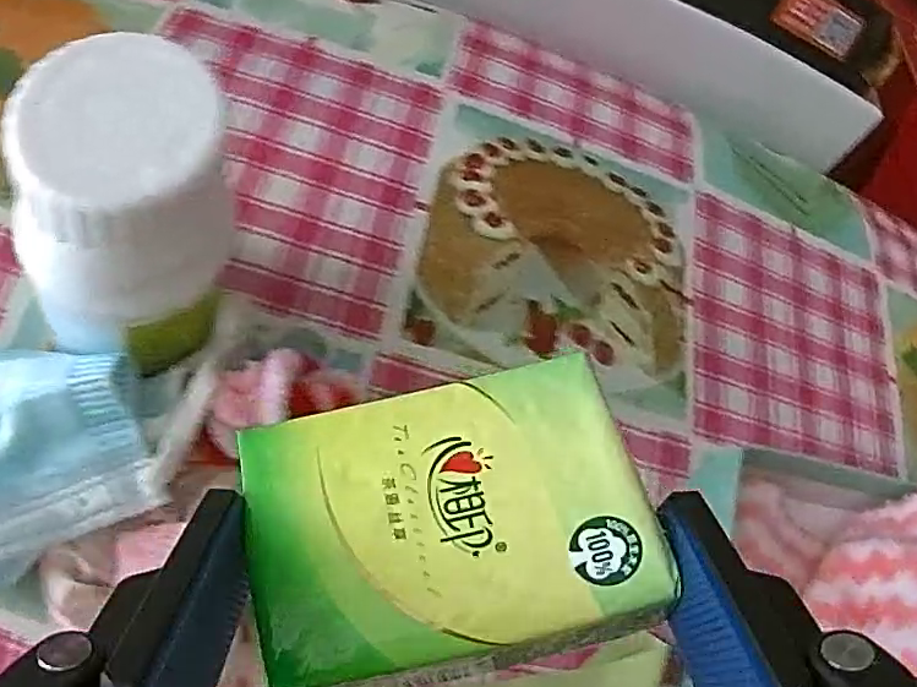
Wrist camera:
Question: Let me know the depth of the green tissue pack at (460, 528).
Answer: I'd estimate 10.3 cm.

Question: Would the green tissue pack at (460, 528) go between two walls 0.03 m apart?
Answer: No.

